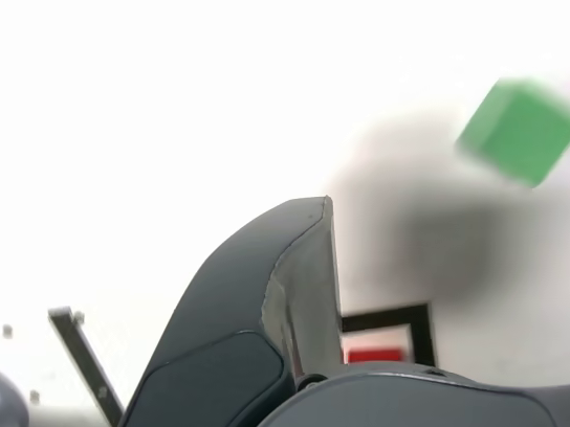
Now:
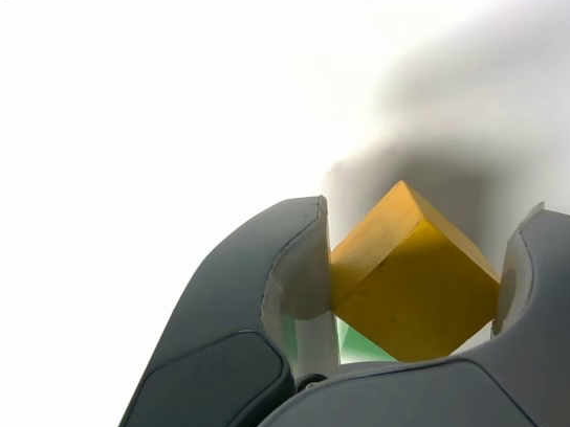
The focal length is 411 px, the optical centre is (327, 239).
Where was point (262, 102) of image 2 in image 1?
out of view
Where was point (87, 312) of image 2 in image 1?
[183, 77]
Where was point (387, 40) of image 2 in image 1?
out of view
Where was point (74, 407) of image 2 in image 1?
[127, 200]
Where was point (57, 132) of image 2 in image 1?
out of view
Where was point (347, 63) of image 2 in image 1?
out of view
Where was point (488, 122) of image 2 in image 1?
out of view
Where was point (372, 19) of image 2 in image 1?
out of view
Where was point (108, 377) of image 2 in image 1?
[178, 167]
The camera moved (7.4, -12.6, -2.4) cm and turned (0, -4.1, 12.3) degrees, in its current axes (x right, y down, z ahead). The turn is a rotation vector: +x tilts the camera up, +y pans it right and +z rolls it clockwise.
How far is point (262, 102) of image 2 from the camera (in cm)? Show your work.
In image 1: out of view, so can't triangulate
Depth: about 21.4 cm
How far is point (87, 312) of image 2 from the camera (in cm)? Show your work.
In image 1: (183, 77)
Lens distortion: small
With the camera's turn undone = (183, 77) rotated by (0, 4.1, -12.3) degrees = (185, 111)
Parallax in y = 111 - 312 = -201 px
Pixels from centre = 111 - 239 = -128 px
Depth = (focal length * move down - pixels from centre * move ahead) / parallax = (411 * (-12.6) - (-128) * (-2.4)) / (-201) = (-5178.6 - 307.2) / (-201) = -5485.8 / (-201) = 27.3 cm
